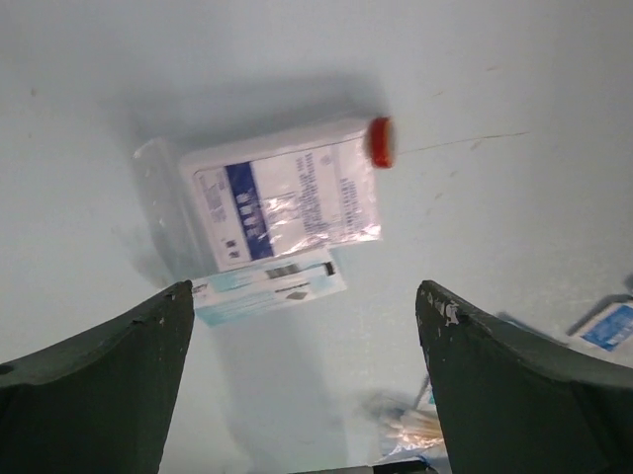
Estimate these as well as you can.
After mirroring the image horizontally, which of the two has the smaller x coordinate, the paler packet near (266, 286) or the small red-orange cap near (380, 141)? the small red-orange cap
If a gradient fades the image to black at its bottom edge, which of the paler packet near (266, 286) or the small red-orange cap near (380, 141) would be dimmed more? the paler packet
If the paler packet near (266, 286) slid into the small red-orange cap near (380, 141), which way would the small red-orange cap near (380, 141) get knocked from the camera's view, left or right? right
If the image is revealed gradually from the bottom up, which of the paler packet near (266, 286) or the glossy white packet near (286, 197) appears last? the glossy white packet
